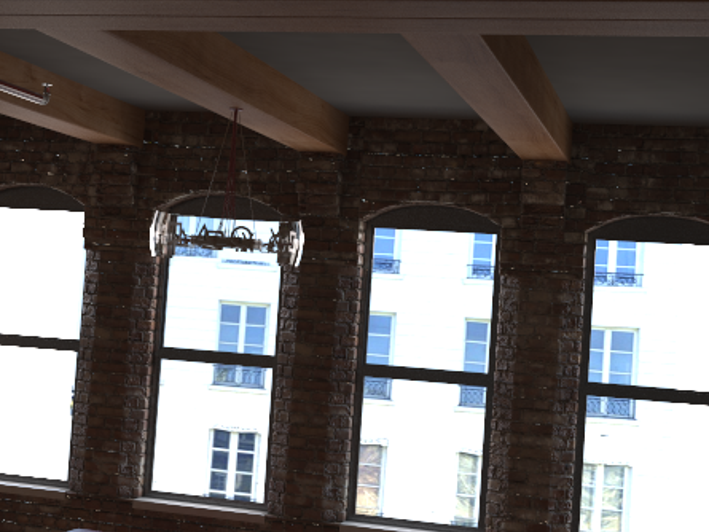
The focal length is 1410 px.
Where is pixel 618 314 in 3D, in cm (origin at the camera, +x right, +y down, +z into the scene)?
(169, 31, 924)

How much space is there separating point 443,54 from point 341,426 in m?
4.39

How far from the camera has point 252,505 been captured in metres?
9.69

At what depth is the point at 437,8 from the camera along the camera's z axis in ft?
14.8

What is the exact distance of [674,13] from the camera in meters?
4.38

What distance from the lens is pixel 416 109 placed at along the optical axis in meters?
8.92

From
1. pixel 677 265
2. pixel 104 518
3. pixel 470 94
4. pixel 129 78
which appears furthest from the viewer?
pixel 104 518

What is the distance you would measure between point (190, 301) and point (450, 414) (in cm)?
198

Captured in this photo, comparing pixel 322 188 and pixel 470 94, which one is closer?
pixel 470 94

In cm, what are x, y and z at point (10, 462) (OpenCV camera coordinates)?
(-249, 143, 1012)

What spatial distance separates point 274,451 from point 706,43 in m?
4.45

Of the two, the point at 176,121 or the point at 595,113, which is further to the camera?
the point at 176,121

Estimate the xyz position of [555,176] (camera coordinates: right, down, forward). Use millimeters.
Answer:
(1253, -567, 8950)

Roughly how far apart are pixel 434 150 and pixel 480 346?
133cm

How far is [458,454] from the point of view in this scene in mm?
9403

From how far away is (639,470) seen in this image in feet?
30.0

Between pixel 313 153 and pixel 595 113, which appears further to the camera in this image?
pixel 313 153

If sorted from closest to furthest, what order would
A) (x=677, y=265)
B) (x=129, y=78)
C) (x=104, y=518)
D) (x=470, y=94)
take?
(x=470, y=94) → (x=129, y=78) → (x=677, y=265) → (x=104, y=518)

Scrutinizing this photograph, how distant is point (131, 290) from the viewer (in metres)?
9.80

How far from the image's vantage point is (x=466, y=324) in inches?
372

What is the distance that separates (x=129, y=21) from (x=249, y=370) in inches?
198

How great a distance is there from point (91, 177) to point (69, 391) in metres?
1.55

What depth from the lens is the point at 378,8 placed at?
4.55m
